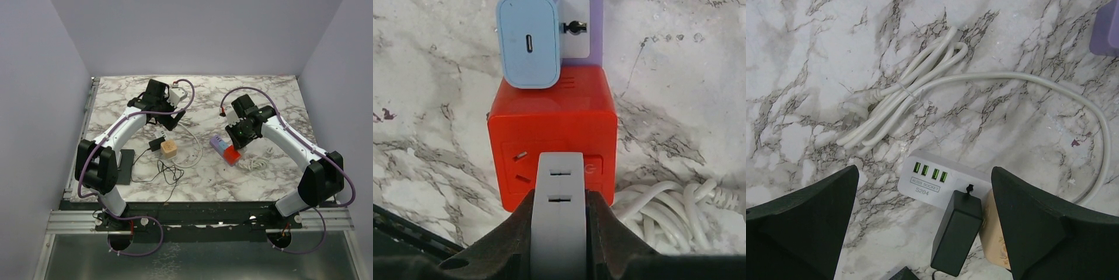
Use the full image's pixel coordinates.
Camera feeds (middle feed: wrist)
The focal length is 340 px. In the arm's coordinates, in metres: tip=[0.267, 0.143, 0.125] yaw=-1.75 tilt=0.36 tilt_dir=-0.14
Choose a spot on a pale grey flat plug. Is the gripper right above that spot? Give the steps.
Pale grey flat plug: at (560, 271)
Spot straight below the gripper: (569, 197)
Error right in the image ≈ 0.000 m
Error up in the image ≈ 0.014 m (measured in the arm's xy plane; from this camera angle, the point appears below the landing spot)
Image right, in the arm's axes = (cos(yaw), sin(yaw)) = (cos(-1.75), sin(-1.75)) = (-0.178, -0.984)
Image up, in the arm's axes = (-sin(yaw), cos(yaw)) = (0.984, -0.178)
Move = error right × image right + error up × image up = 0.000 × (-0.178, -0.984) + 0.014 × (0.984, -0.178) = (0.014, -0.002) m
Goal = tip + move = (0.267, 0.143) + (0.014, -0.002) = (0.281, 0.141) m
Length of the move = √(0.014² + (-0.002)²) = 0.014 m
Lined up (within 0.02 m)? 0.014 < 0.02, so yes
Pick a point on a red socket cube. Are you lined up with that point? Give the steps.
Red socket cube: at (554, 133)
Spot straight below the gripper: (569, 197)
Error right in the image ≈ -0.007 m
Error up in the image ≈ 0.022 m
Image right, in the arm's axes = (cos(yaw), sin(yaw)) = (cos(-1.75), sin(-1.75)) = (-0.178, -0.984)
Image up, in the arm's axes = (-sin(yaw), cos(yaw)) = (0.984, -0.178)
Move = error right × image right + error up × image up = -0.007 × (-0.178, -0.984) + 0.022 × (0.984, -0.178) = (0.023, 0.003) m
Goal = tip + move = (0.267, 0.143) + (0.023, 0.003) = (0.290, 0.146) m
Length of the move = √(0.023² + 0.003²) = 0.023 m
Lined up (within 0.02 m)? 0.023 ≥ 0.02, so no
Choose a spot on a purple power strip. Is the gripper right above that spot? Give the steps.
Purple power strip: at (593, 21)
Spot straight below the gripper: (569, 197)
Error right in the image ≈ 0.011 m
Error up in the image ≈ 0.062 m
Image right, in the arm's axes = (cos(yaw), sin(yaw)) = (cos(-1.75), sin(-1.75)) = (-0.178, -0.984)
Image up, in the arm's axes = (-sin(yaw), cos(yaw)) = (0.984, -0.178)
Move = error right × image right + error up × image up = 0.011 × (-0.178, -0.984) + 0.062 × (0.984, -0.178) = (0.059, -0.022) m
Goal = tip + move = (0.267, 0.143) + (0.059, -0.022) = (0.326, 0.121) m
Length of the move = √(0.059² + (-0.022)²) = 0.063 m
Lined up (within 0.02 m)? 0.063 ≥ 0.02, so no
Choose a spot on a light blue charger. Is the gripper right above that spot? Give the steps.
Light blue charger: at (530, 39)
Spot straight below the gripper: (569, 197)
Error right in the image ≈ -0.018 m
Error up in the image ≈ 0.060 m
Image right, in the arm's axes = (cos(yaw), sin(yaw)) = (cos(-1.75), sin(-1.75)) = (-0.178, -0.984)
Image up, in the arm's axes = (-sin(yaw), cos(yaw)) = (0.984, -0.178)
Move = error right × image right + error up × image up = -0.018 × (-0.178, -0.984) + 0.060 × (0.984, -0.178) = (0.062, 0.007) m
Goal = tip + move = (0.267, 0.143) + (0.062, 0.007) = (0.329, 0.150) m
Length of the move = √(0.062² + 0.007²) = 0.062 m
Lined up (within 0.02 m)? 0.062 ≥ 0.02, so no
